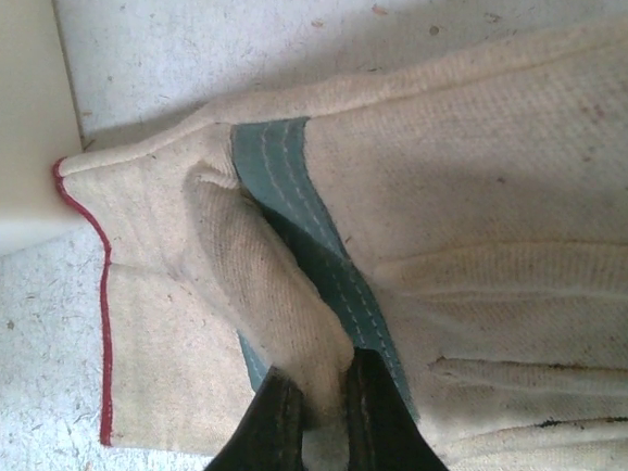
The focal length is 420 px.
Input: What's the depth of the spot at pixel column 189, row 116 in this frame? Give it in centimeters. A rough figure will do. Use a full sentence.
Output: From where the picture was taken, the spot at pixel column 189, row 116 is about 19 cm away.
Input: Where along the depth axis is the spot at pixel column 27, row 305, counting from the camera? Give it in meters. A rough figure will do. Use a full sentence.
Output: Measured from the camera, the spot at pixel column 27, row 305 is 0.21 m away.
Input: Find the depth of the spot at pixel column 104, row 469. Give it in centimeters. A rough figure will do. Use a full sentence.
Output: From where the picture was taken, the spot at pixel column 104, row 469 is about 19 cm away.
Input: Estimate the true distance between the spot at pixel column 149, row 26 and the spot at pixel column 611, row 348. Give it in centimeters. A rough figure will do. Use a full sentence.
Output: Taking depth into account, the spot at pixel column 149, row 26 and the spot at pixel column 611, row 348 are 23 cm apart.
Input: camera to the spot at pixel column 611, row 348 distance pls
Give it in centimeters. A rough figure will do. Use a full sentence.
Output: From the viewpoint of this photo, the spot at pixel column 611, row 348 is 14 cm away.
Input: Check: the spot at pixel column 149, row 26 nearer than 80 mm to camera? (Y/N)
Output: N
